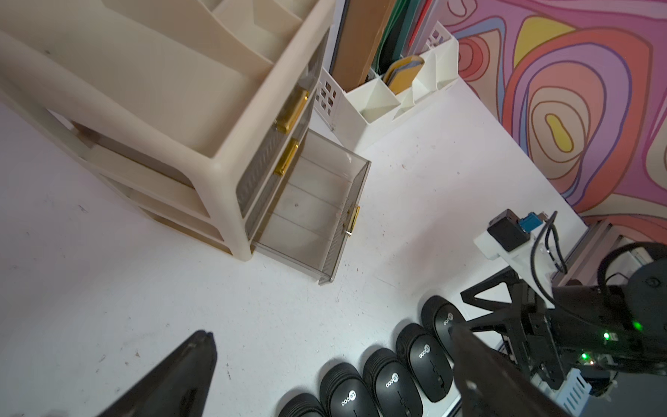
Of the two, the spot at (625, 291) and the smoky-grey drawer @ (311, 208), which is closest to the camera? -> the spot at (625, 291)
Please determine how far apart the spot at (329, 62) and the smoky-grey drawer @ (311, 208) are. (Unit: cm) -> 24.4 cm
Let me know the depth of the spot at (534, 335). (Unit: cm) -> 26.1 cm
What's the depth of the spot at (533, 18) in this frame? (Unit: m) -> 0.531 m
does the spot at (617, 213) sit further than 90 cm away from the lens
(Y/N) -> N
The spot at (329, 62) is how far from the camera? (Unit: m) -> 0.438 m
